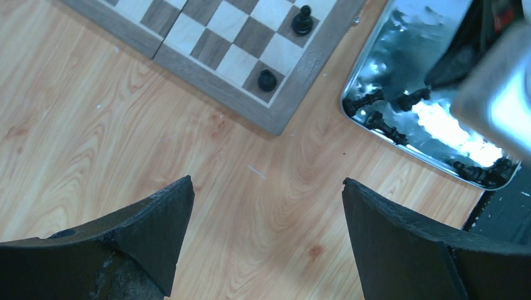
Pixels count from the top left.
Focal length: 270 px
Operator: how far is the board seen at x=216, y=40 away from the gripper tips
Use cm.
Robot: about 17.3 centimetres
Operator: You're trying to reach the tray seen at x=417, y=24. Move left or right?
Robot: right
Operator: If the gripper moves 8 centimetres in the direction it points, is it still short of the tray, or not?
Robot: yep
